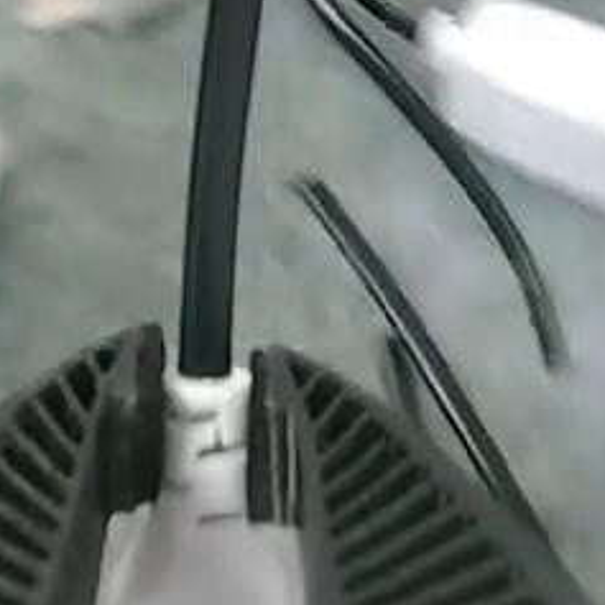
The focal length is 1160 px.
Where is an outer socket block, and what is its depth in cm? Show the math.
Location: (570, 100)
Edges: (523, 173), (585, 22)
Size in the image = sqrt((585 - 523)^2 + (173 - 22)^2) = 163 px
True size ≈ 3.7 cm
Depth = focal length * true size / size in the image = 1160 * 3.7 / 163 = 26.3 cm
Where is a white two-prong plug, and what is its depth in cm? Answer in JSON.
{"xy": [192, 585], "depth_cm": 12.9}
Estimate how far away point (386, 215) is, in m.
0.250
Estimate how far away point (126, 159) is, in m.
0.258
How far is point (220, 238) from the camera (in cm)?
12.6
